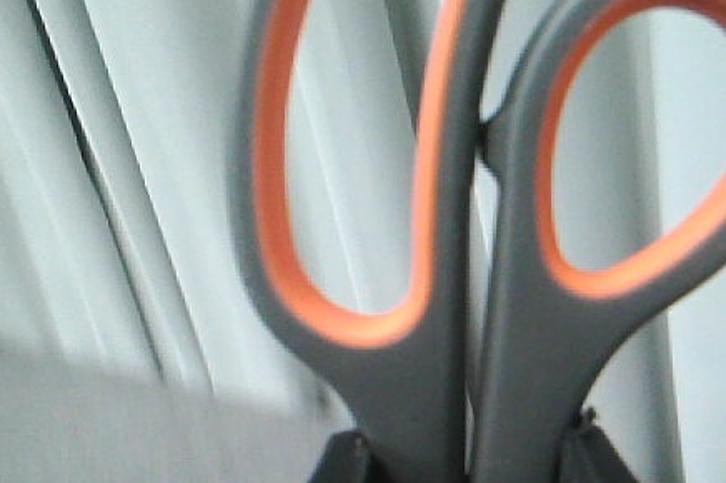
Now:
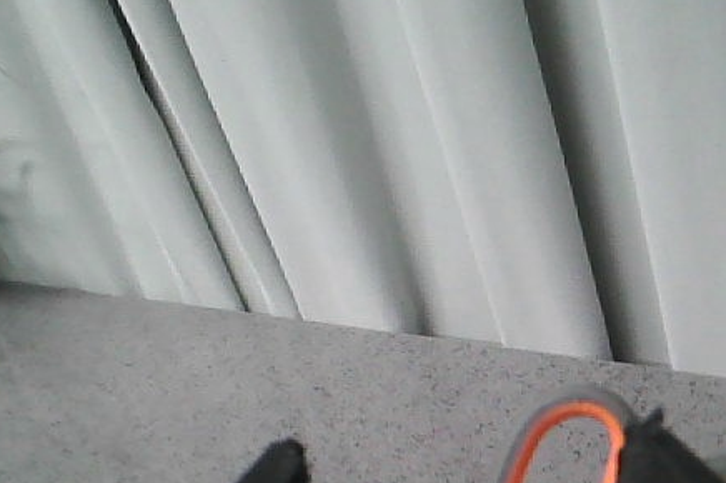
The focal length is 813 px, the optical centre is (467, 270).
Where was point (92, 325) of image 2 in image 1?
[13, 389]
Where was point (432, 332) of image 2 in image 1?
[331, 415]
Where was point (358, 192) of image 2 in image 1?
hidden
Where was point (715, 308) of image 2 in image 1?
hidden
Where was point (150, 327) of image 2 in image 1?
[71, 395]
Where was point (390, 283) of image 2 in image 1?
[296, 373]
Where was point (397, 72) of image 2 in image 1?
[313, 207]
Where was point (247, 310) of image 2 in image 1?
[164, 384]
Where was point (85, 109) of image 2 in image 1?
[28, 197]
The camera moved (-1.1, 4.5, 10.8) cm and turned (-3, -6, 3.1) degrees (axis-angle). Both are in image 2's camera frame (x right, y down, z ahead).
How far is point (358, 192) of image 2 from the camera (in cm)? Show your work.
In image 1: hidden, so can't triangulate
Depth: about 55.0 cm
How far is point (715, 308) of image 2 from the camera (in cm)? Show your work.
In image 1: hidden, so can't triangulate
Depth: about 44.1 cm
